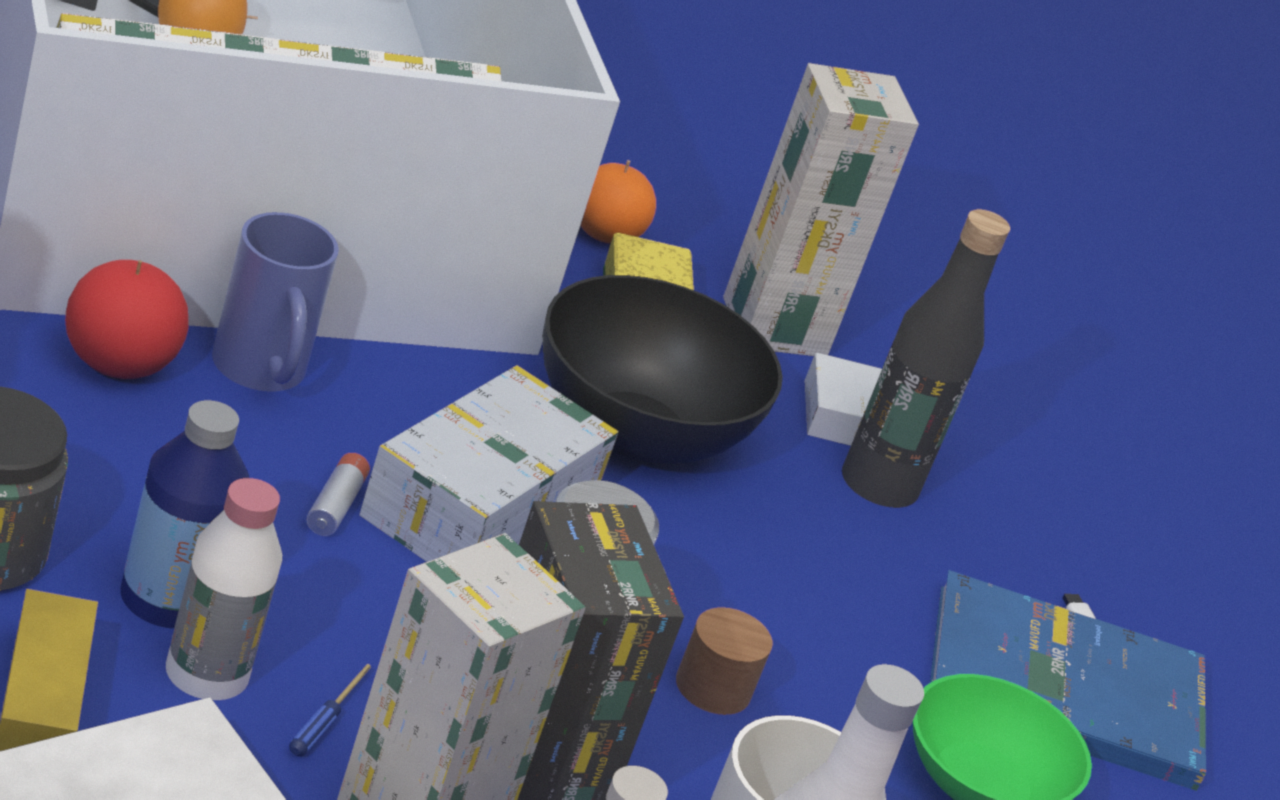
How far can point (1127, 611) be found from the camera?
6.804 ft

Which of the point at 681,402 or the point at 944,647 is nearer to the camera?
the point at 944,647

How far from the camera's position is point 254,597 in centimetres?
169.3

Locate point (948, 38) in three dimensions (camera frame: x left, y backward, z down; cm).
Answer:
(-29.1, -274.2, -34.2)

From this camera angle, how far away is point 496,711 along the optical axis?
158.8 cm

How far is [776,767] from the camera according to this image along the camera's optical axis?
5.636 feet

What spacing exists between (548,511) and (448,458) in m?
0.215

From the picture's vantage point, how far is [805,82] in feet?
7.021

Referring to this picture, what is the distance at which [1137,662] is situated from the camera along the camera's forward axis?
2000 mm

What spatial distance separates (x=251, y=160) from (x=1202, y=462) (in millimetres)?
793

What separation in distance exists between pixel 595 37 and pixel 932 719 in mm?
875

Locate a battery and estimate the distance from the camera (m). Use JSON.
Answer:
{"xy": [338, 494], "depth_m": 1.892}

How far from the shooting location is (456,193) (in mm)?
2016

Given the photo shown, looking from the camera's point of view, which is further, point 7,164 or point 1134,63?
point 1134,63

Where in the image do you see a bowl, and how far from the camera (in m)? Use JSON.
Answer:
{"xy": [998, 742], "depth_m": 1.900}

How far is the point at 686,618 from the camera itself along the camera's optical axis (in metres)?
1.925

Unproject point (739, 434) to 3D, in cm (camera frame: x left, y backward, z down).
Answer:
(-6.9, -201.4, 2.4)

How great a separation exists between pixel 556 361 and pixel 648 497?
115 mm
